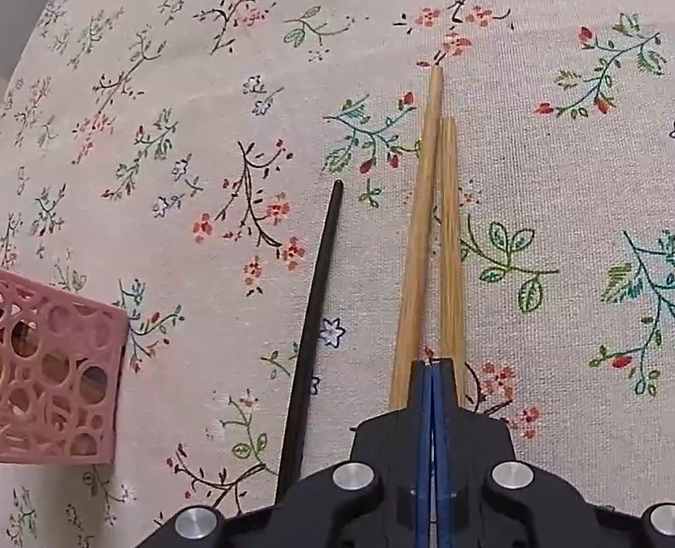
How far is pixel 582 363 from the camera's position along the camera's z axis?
0.408 ft

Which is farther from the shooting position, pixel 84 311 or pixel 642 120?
pixel 84 311

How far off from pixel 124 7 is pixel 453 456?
1.062ft

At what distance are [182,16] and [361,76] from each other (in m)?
0.131

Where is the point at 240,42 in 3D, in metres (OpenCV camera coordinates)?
(-0.049, -0.105, 0.213)

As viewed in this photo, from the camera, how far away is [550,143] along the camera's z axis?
0.141m

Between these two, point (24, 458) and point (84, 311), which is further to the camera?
point (84, 311)

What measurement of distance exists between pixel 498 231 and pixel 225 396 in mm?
109

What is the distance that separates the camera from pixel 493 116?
0.151 meters

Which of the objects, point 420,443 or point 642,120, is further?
point 642,120

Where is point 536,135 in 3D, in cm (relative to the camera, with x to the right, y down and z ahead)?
(6.1, -4.3, 14.3)

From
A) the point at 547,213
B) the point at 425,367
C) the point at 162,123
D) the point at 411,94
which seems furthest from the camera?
the point at 162,123

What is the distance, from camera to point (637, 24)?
5.28 inches

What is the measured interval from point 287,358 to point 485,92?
0.363 feet

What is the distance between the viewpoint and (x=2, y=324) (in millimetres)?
147

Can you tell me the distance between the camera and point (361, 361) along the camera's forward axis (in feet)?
0.506

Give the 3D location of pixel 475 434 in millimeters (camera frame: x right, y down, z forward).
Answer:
(25, 31, 90)

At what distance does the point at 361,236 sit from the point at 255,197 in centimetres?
4.8

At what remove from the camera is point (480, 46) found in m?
0.158

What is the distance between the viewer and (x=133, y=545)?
0.183 meters

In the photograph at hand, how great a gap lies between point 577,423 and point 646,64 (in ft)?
0.383

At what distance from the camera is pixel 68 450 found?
17.3cm

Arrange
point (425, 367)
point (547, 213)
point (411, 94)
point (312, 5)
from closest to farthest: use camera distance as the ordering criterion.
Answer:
point (425, 367) < point (547, 213) < point (411, 94) < point (312, 5)
